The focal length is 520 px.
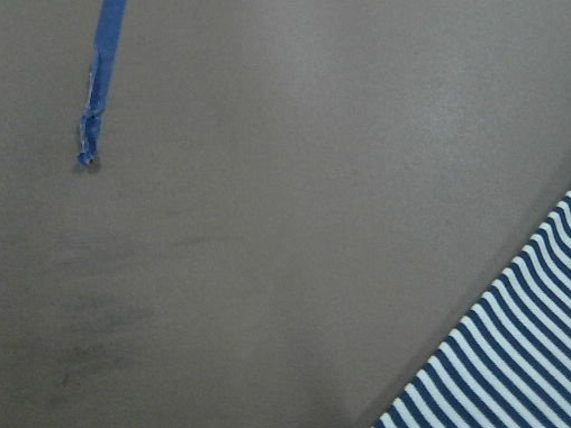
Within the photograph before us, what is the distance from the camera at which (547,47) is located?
0.25m

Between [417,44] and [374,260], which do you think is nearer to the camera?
[374,260]

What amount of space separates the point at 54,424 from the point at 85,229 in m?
0.06

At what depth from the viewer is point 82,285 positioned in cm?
18.0

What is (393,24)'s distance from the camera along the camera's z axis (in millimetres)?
243

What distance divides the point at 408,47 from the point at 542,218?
9.6 cm

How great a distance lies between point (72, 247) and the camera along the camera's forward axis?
18.5 cm

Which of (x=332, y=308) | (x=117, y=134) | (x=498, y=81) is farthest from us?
(x=498, y=81)

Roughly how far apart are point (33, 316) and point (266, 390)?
3.17 inches

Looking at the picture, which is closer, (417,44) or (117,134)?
(117,134)

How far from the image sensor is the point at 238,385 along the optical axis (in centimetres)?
17.2

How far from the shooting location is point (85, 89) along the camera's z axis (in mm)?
212

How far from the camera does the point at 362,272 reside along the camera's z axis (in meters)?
0.19

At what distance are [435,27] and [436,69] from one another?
0.083 feet

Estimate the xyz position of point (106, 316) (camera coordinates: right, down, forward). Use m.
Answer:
(-0.060, 0.034, 0.177)

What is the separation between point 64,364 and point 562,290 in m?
0.18

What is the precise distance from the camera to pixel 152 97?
0.21 metres

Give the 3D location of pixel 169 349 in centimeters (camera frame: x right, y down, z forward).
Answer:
(-3.8, 4.5, 17.4)

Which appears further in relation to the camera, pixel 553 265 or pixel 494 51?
pixel 494 51

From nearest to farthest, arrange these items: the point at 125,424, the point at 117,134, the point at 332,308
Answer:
the point at 125,424 < the point at 332,308 < the point at 117,134

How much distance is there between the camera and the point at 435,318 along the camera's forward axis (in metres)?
0.19

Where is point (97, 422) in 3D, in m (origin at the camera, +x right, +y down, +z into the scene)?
(-0.058, 0.064, 0.163)

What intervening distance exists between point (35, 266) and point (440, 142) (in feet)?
0.53
